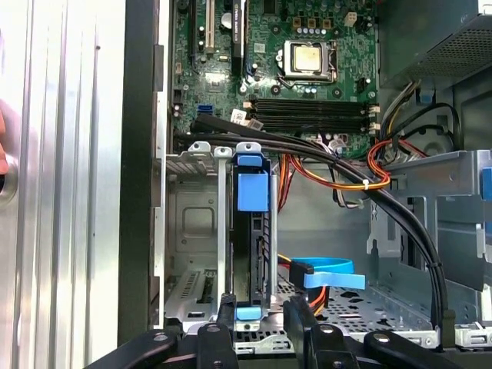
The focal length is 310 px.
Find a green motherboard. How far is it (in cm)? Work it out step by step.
Position in the image: (204, 78)
Edge pixels: (174, 65), (375, 65)
Size in the image = 375 - 174 = 201 px
True size ~ 24.3 cm
Depth = focal length * true size / size in the image = 310 * 24.3 / 201 = 37.5 cm
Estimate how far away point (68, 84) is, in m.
0.36
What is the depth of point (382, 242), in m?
0.32
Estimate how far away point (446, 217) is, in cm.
25.2
